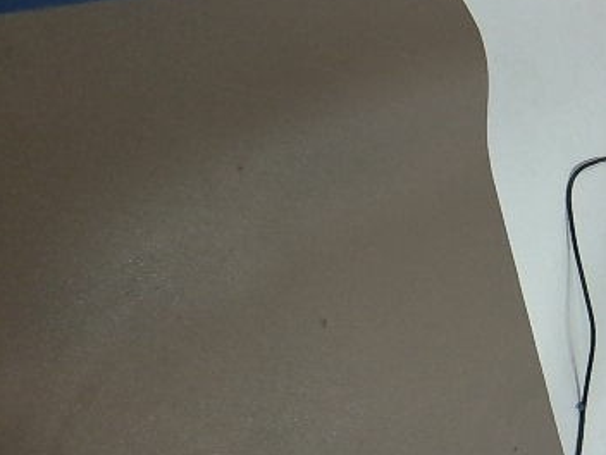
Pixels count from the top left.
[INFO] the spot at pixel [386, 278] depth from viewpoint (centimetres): 29.3
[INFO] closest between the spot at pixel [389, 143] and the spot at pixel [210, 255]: spot at pixel [210, 255]
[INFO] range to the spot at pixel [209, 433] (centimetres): 23.8
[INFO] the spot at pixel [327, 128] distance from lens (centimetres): 27.9
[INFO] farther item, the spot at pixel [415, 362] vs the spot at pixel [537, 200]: spot at pixel [537, 200]
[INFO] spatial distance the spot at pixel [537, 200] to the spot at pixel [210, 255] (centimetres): 35.9
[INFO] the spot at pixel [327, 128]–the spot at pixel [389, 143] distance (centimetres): 3.2
